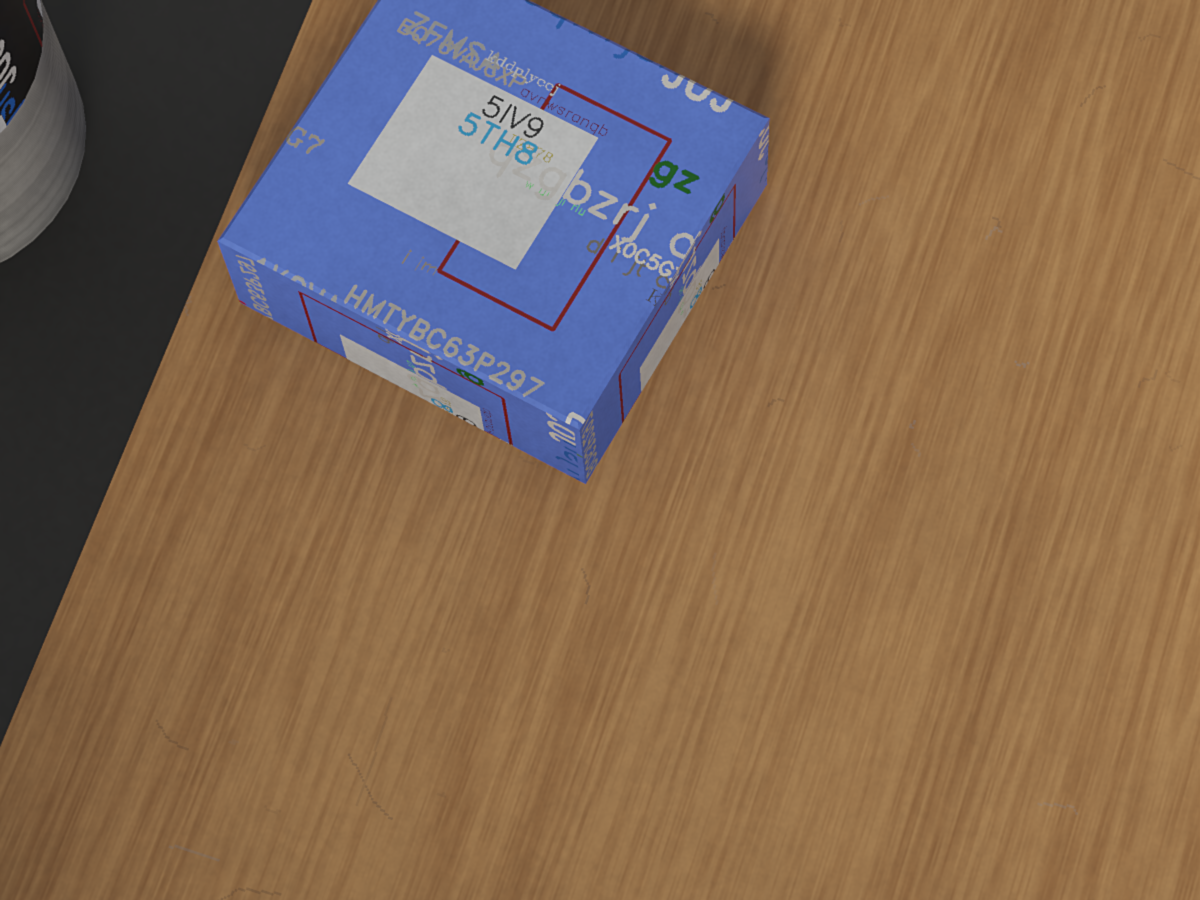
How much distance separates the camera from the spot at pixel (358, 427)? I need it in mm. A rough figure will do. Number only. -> 557
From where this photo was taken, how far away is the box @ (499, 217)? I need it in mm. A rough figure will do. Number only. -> 539
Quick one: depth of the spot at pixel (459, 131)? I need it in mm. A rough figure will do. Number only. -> 545
